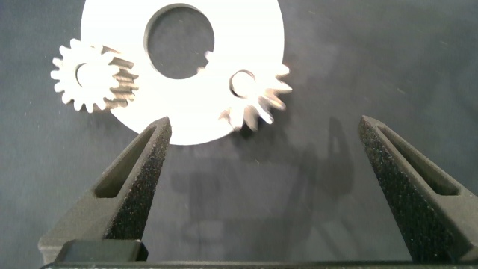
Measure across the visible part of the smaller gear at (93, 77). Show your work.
Actual span ≈ 3.9 cm
Edge pixels: (86, 108), (102, 45)
Span in the image = √((102 - 86)² + (108 - 45)²) = 65 px
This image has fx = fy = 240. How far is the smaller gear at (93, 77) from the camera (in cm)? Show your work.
Depth = focal length × actual span / span in the image = 240 × 3.9 / 65 = 14.4 cm
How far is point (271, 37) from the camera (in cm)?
16.1
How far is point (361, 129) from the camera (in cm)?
12.8
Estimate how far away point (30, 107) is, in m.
0.186
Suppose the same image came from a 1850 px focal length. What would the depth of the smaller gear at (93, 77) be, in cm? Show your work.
Depth = focal length × actual span / span in the image = 1850 × 3.9 / 65 = 111.0 cm
